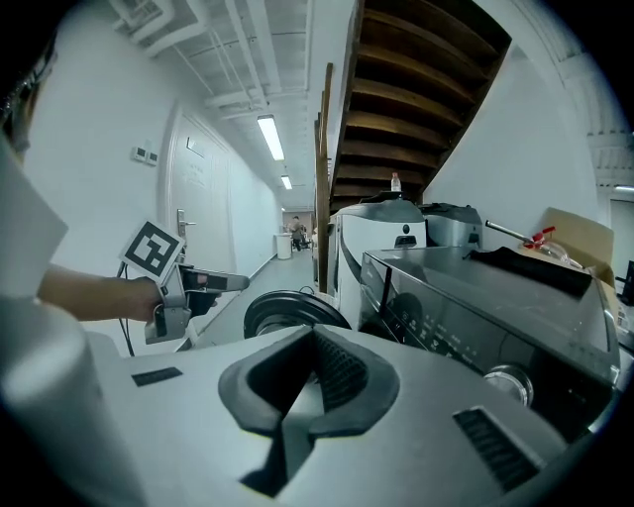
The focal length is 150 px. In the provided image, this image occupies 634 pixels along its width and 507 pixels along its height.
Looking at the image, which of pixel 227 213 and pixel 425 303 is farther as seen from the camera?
pixel 227 213

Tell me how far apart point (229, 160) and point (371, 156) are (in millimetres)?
1876

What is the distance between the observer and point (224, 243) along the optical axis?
1.761 m

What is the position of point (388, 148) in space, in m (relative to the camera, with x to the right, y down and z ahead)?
(0.736, -1.023, 1.218)

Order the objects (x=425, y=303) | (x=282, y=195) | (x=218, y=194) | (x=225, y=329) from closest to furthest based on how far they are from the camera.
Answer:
(x=425, y=303)
(x=225, y=329)
(x=218, y=194)
(x=282, y=195)

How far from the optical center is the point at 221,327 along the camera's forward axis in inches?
50.75

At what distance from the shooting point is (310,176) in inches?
156.02

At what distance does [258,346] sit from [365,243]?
787 millimetres

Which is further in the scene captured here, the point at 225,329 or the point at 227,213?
the point at 227,213

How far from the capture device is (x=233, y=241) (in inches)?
78.51

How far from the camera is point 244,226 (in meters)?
2.394

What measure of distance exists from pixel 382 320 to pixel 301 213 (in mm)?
4233

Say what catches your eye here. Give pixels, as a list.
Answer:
- door (294, 309)

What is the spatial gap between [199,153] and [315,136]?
1.351m

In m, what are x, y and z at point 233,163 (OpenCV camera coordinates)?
(-1.213, -1.318, 1.904)

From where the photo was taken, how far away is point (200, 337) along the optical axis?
109.7 cm

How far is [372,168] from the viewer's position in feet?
4.790

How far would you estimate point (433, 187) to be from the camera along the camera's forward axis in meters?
1.447
